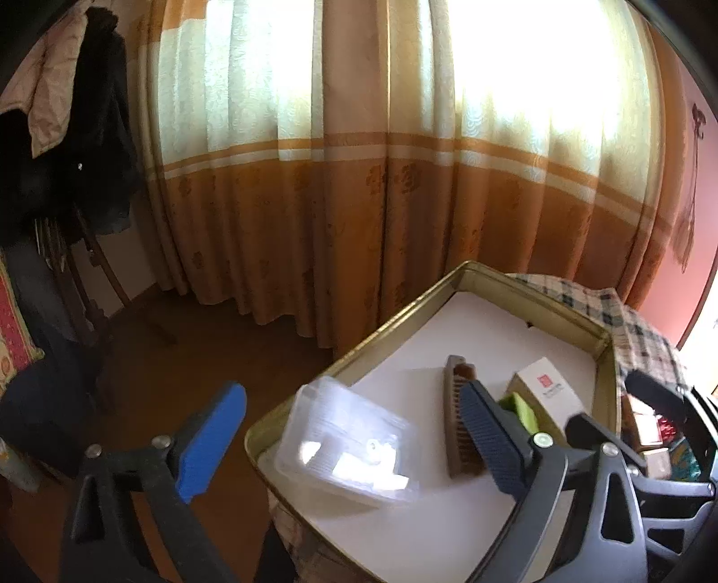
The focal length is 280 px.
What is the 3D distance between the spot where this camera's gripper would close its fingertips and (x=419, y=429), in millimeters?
81

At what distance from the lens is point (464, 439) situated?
0.494ft

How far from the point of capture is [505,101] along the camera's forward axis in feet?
1.37

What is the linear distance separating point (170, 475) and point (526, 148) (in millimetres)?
699

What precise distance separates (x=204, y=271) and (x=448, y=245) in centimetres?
101.9

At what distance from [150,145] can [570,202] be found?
1537mm

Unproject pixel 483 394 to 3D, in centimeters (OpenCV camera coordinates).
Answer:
(5.0, 3.3, 9.2)

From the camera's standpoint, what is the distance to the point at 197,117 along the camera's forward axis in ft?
2.34

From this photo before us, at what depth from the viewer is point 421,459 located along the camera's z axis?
15.4 cm

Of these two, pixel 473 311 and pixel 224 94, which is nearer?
pixel 473 311

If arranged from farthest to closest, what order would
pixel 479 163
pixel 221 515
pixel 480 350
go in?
pixel 221 515
pixel 479 163
pixel 480 350

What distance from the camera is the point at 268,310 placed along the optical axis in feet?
3.53

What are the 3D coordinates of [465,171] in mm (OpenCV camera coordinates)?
(256, -303, 524)

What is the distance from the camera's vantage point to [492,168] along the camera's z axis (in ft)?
1.68

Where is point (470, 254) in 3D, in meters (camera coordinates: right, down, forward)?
(0.298, -0.133, 0.633)

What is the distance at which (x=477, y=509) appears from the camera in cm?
12.2

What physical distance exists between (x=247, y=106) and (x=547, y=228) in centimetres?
91.1

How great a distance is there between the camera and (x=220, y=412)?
8.4cm

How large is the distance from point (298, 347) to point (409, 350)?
0.87 m

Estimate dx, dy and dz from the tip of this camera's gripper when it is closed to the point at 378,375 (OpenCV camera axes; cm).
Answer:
(2.1, 1.9, 7.8)

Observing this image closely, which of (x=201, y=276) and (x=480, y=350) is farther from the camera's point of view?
(x=201, y=276)

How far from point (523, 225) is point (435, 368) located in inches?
20.28

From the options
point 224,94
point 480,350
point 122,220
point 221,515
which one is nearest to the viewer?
point 480,350

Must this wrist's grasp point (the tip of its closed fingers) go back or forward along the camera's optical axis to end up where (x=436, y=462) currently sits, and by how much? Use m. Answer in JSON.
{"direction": "forward", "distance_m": 0.022}

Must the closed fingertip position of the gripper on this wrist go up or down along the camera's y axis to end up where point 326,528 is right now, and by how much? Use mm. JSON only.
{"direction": "down", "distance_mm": 91}

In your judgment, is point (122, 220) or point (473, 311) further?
point (122, 220)

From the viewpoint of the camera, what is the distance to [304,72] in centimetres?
51.7
